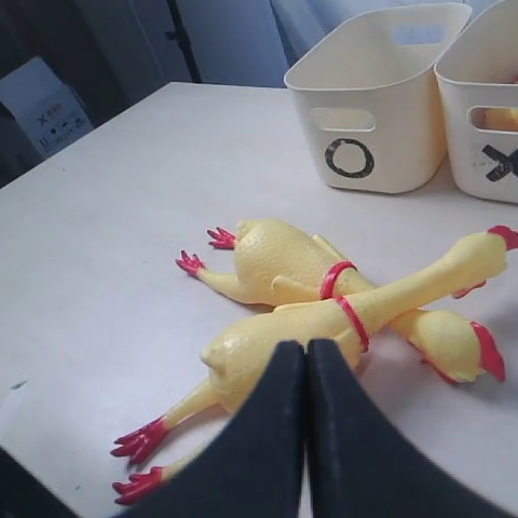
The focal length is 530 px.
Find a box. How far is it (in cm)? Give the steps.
Location: (43, 103)
Endpoints: (18, 125), (69, 87)
Apparent size = √((69 − 18)² + (125 − 87)²) = 64 px
Physical size ≈ 20.6 cm
Distance from the camera = focal length × physical size ÷ apparent size = 530 × 20.6 ÷ 64 = 170.6 cm
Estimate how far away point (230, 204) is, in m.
0.714
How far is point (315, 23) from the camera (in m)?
1.223
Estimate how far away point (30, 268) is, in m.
0.714
